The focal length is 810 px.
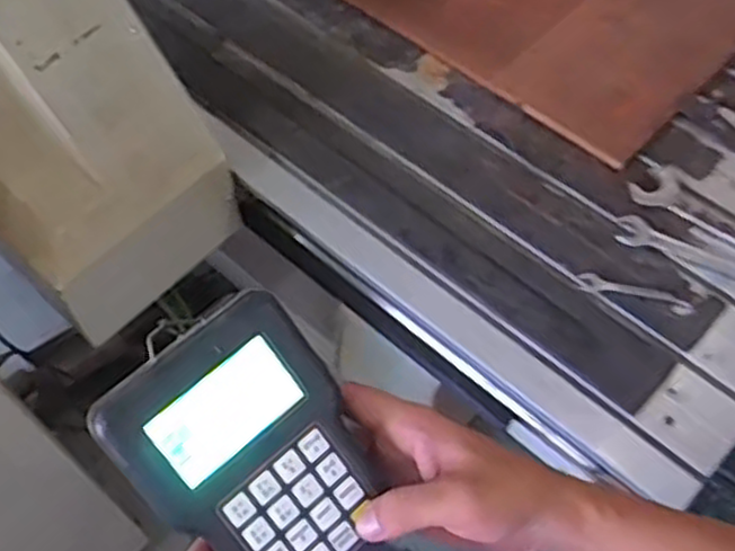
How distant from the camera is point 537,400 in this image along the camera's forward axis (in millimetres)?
865

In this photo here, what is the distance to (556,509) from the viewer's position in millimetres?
411

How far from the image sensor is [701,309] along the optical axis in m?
0.91

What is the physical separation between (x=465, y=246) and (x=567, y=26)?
0.39m

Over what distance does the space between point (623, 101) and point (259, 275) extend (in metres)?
0.71

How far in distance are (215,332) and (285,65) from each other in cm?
80.8

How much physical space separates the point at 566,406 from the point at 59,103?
63.2cm

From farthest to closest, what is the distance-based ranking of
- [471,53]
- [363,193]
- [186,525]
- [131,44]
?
[471,53], [363,193], [131,44], [186,525]

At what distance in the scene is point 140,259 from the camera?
3.202 ft

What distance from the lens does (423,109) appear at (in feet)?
3.52

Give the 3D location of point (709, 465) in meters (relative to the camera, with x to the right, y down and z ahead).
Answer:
(0.342, 0.191, 0.821)

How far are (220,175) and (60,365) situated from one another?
26.57 inches

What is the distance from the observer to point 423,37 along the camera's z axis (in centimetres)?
119.6

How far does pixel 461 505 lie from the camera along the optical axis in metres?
0.39

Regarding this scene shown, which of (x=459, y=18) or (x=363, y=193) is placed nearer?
(x=363, y=193)

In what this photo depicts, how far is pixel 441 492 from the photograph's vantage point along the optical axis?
1.273 feet

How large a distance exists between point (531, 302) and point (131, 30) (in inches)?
20.97

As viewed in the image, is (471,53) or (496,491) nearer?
(496,491)

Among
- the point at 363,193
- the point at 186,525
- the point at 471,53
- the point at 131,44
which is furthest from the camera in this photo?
the point at 471,53

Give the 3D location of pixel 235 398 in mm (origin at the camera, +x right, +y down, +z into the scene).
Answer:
(-64, 59, 386)

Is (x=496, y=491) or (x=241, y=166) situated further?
(x=241, y=166)

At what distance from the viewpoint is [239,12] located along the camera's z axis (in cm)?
117.5

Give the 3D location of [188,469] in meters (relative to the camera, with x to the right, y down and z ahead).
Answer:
(-0.085, 0.092, 0.375)
